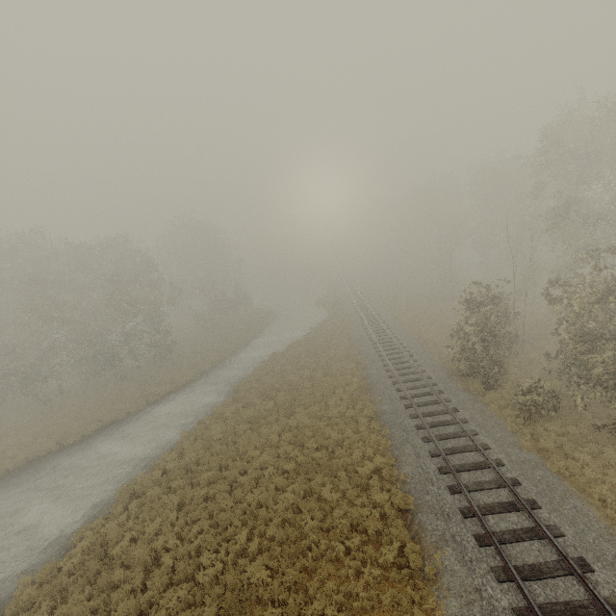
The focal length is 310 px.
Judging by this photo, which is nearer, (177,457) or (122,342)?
(177,457)

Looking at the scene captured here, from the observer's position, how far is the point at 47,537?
13.9 metres

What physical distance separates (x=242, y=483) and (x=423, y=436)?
345 inches

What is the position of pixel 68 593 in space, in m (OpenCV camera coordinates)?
(-8.40, 10.03, 10.82)

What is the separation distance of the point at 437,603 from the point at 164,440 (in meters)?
17.4

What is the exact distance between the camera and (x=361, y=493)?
42.3ft

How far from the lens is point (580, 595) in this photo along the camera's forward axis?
7.71m

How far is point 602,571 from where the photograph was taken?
8.12 meters

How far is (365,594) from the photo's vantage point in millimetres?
8844

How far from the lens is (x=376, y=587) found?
30.3 ft

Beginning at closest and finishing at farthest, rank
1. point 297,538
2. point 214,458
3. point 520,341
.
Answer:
point 297,538
point 214,458
point 520,341

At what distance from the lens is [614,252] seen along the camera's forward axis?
1449 centimetres

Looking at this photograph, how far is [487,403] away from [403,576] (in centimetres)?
1059

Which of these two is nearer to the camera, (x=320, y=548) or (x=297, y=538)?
(x=320, y=548)

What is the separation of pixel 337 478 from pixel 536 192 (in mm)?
26760

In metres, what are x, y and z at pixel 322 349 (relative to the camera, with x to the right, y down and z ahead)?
(1.45, 4.08, 29.98)

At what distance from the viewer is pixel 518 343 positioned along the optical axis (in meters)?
23.0

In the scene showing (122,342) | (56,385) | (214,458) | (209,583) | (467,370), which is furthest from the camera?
(122,342)

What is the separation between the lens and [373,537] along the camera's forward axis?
10.9 meters

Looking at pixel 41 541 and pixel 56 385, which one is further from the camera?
pixel 56 385
